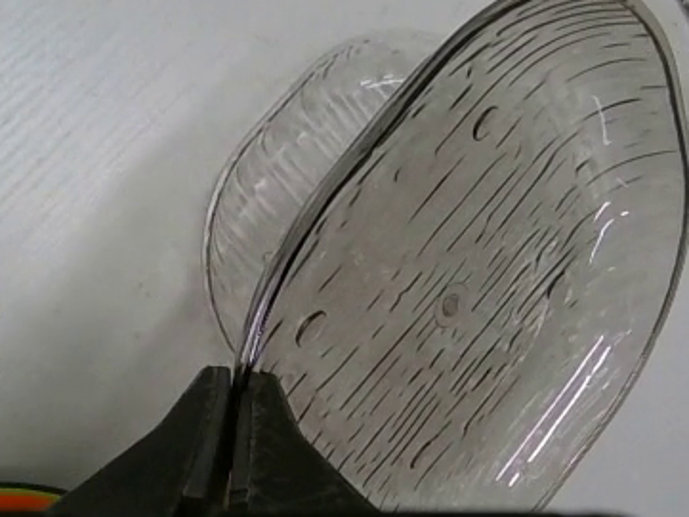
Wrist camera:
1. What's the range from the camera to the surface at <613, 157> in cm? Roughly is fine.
21 cm.
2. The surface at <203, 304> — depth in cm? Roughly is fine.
25 cm.
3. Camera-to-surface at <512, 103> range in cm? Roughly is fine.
19 cm.
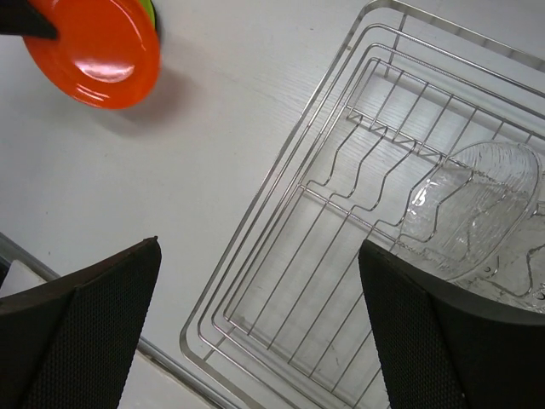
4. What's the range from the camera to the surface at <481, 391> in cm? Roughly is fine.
7 cm.
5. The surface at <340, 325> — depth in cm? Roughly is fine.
41 cm.
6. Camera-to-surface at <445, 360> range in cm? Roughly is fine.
7 cm.
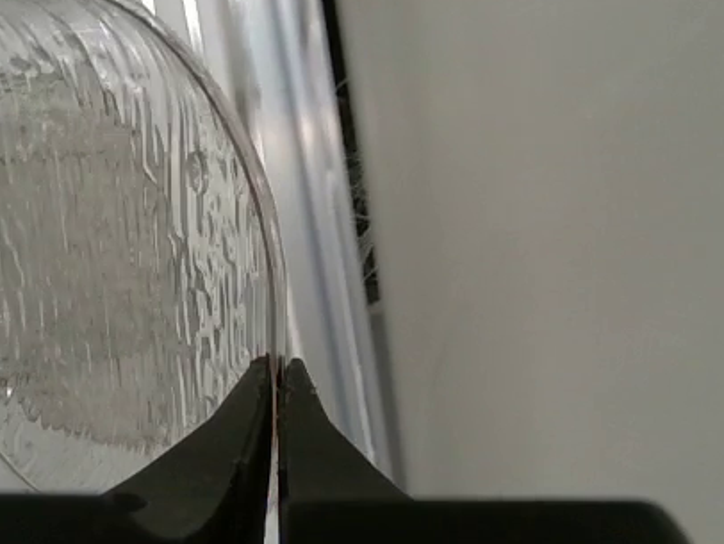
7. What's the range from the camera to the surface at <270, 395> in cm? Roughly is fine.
12 cm.
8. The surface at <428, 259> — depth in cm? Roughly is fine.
46 cm.
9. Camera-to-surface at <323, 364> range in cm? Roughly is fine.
45 cm.
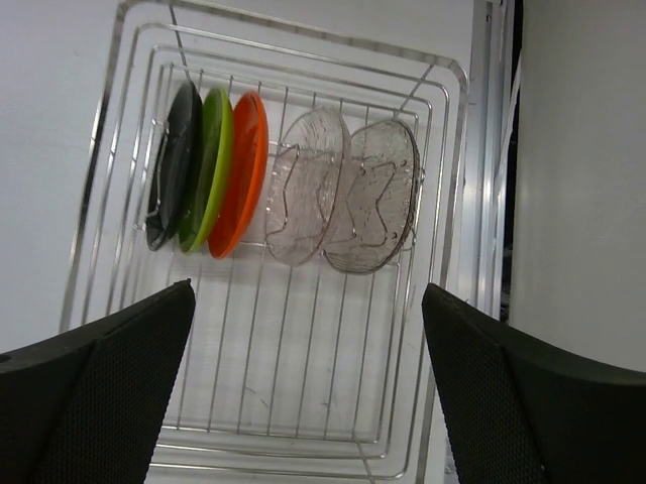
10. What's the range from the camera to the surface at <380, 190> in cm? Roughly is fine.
38 cm.
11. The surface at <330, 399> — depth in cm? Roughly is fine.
43 cm.
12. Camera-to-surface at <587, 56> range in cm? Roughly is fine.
43 cm.
